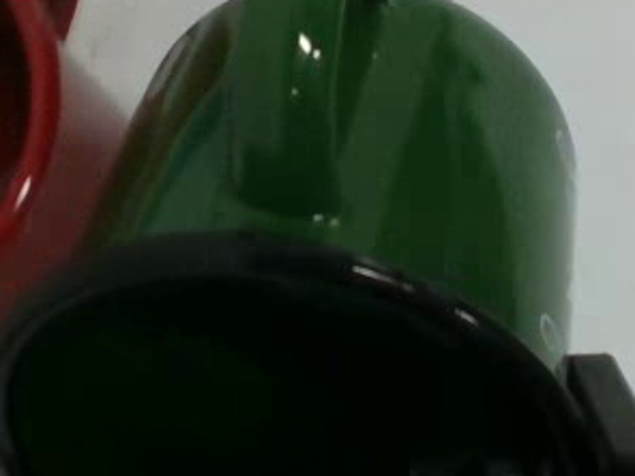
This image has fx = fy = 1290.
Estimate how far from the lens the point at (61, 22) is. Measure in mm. 340 mm
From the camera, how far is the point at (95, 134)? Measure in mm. 288 mm
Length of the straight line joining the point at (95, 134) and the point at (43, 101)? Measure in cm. 2.9 cm
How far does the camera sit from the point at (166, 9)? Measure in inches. 14.2 in
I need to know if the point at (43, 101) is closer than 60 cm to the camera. Yes
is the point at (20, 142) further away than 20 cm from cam Yes
